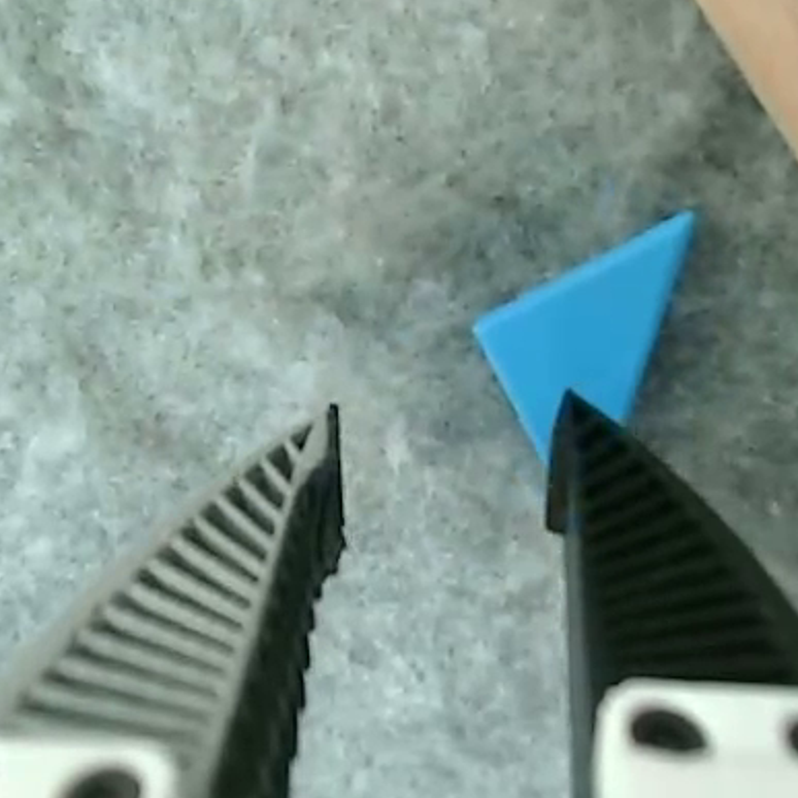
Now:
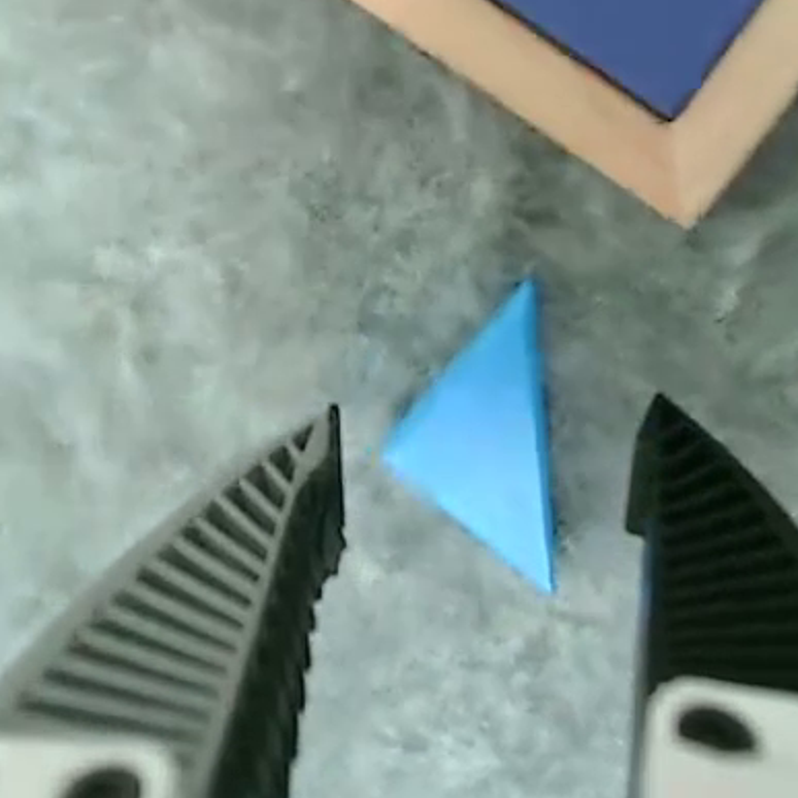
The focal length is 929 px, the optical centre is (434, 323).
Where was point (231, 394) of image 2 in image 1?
[336, 223]
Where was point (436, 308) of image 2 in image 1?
[579, 210]
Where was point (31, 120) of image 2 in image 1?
out of view
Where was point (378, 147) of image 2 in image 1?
[590, 34]
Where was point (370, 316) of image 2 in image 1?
[512, 196]
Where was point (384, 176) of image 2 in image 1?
[583, 65]
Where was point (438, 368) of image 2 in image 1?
[557, 270]
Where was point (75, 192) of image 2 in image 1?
out of view
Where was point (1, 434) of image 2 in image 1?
[77, 176]
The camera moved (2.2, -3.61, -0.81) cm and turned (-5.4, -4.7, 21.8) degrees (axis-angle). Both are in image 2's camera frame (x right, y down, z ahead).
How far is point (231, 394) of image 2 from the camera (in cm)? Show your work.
Same point in image 1: (336, 223)
Lens distortion: small
With the camera's turn undone = (336, 223) rotated by (5.4, 4.7, -21.8) degrees = (363, 166)
Disparity in y = 166 - 394 = -228 px
Pixels from centre = 166 - 323 = -157 px
Depth = (focal length * move down - pixels from centre * move ahead) / disparity = (929 * (-3.61) - (-157) * (-0.81)) / (-228) = (-3353.69 - 127.17) / (-228) = -3480.86 / (-228) = 15.3 cm
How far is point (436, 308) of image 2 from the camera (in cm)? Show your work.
Same point in image 1: (579, 210)
Lens distortion: small
With the camera's turn undone = (579, 210) rotated by (5.4, 4.7, -21.8) degrees = (589, 57)
Disparity in y = 57 - 308 = -251 px
Pixels from centre = 57 - 323 = -266 px
Depth = (focal length * move down - pixels from centre * move ahead) / disparity = (929 * (-3.61) - (-266) * (-0.81)) / (-251) = (-3353.69 - 215.46) / (-251) = -3569.15 / (-251) = 14.2 cm
